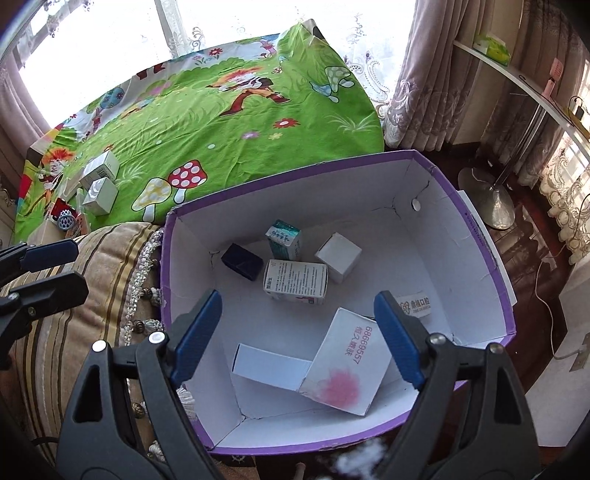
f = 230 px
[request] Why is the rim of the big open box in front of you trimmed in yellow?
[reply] It isn't; the trim is purple.
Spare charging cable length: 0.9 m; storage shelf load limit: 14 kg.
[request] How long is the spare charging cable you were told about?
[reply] 0.9 m
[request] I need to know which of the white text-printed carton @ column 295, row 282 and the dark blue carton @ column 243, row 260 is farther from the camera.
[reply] dark blue carton
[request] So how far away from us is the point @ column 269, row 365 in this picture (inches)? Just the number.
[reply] 7.9
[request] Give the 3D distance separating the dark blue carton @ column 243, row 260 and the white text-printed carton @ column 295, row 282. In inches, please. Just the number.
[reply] 3.1
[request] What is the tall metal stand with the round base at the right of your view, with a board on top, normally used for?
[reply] Supporting the board
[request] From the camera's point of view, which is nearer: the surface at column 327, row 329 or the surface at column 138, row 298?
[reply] surface at column 138, row 298
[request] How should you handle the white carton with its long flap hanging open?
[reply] Grip it gently by its sides so the thin card doesn't crush or the flap tear.
